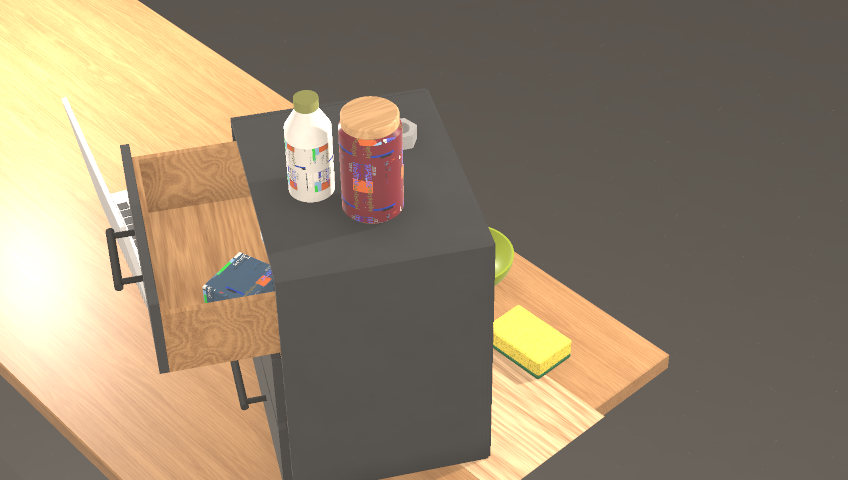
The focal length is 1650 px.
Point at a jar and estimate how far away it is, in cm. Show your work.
Position in the image: (371, 159)
Endpoints: (369, 96), (372, 223)
Span in pixels = √((372 − 369)² + (223 − 96)²) = 127 px
Real span ≈ 15.2 cm
Distance = focal length × real span / span in pixels = 1650 × 15.2 / 127 = 197.5 cm
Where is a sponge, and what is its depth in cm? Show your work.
Position in the image: (530, 342)
Endpoints: (515, 363), (543, 321)
Span in pixels = √((543 − 515)² + (363 − 321)²) = 50 px
Real span ≈ 7.4 cm
Distance = focal length × real span / span in pixels = 1650 × 7.4 / 50 = 244.2 cm
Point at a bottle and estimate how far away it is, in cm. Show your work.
Position in the image: (309, 149)
Endpoints: (285, 147), (332, 144)
Span in pixels = √((332 − 285)² + (147 − 144)²) = 47 px
Real span ≈ 5.7 cm
Distance = focal length × real span / span in pixels = 1650 × 5.7 / 47 = 200.1 cm
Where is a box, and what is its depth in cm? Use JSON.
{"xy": [239, 279], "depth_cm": 202.6}
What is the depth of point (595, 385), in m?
2.272
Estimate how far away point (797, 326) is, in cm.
358.2
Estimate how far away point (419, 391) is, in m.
2.058
